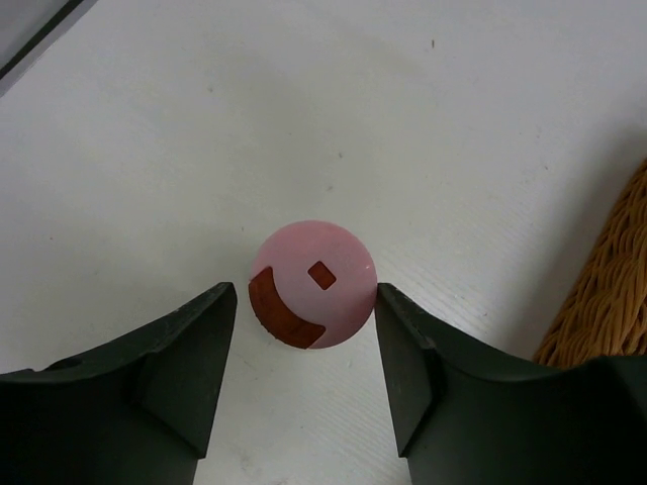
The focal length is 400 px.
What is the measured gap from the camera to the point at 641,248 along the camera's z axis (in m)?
0.217

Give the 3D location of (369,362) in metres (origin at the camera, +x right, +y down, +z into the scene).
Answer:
(0.033, 0.070, 0.242)

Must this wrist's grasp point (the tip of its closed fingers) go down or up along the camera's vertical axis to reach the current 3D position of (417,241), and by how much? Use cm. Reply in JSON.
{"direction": "up", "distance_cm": 2.1}

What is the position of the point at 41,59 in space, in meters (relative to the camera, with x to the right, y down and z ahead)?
(-0.183, -0.126, 0.260)

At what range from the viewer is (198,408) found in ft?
0.343

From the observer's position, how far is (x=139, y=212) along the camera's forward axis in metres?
0.247

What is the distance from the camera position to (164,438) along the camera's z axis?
0.270 feet

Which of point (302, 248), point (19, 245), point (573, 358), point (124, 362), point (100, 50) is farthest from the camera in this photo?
point (100, 50)

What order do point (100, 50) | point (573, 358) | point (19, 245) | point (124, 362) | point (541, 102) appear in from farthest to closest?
point (541, 102), point (100, 50), point (19, 245), point (573, 358), point (124, 362)

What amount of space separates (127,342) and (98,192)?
193 mm

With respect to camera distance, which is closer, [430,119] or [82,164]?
[82,164]

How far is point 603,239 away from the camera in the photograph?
26.2 centimetres

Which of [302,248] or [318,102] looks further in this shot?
[318,102]

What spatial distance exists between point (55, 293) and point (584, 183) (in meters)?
0.357

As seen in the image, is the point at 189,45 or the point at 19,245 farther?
the point at 189,45

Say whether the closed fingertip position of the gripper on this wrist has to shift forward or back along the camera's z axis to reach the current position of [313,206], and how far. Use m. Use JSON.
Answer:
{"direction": "forward", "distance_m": 0.107}

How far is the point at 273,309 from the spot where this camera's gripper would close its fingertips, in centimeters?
1.9

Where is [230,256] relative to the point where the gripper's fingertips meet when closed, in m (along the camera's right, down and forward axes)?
(-0.048, -0.011, 0.097)

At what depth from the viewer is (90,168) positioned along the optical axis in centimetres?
24.9

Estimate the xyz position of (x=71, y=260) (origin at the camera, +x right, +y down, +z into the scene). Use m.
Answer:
(-0.149, 0.007, 0.238)

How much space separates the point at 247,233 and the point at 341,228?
0.119 meters

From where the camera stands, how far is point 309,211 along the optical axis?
256mm

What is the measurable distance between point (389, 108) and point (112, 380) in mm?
256

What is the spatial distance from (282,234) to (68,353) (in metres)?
0.174

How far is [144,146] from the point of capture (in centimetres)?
25.4

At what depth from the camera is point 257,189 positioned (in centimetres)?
25.6

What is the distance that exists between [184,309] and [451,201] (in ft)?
0.675
